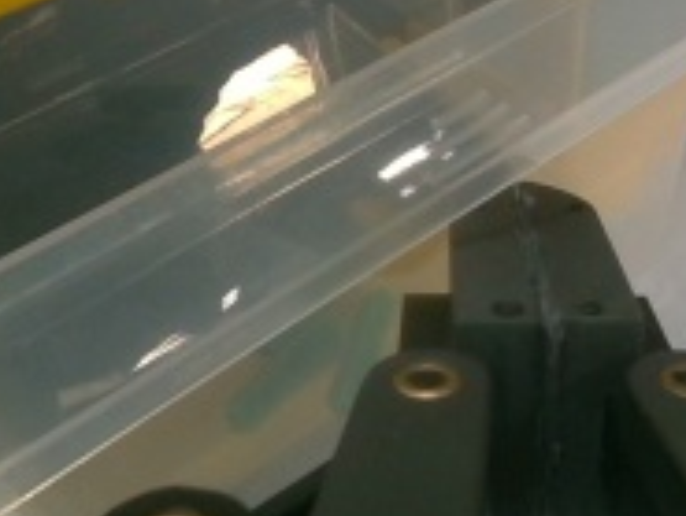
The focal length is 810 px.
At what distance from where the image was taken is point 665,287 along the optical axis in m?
0.17

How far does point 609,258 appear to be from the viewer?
0.287 feet

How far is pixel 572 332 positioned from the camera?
7.7 cm

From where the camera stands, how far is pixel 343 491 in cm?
6.1

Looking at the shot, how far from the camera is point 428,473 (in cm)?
6.2

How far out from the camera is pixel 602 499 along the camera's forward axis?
78 mm

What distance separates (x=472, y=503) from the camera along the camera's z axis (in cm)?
5.8
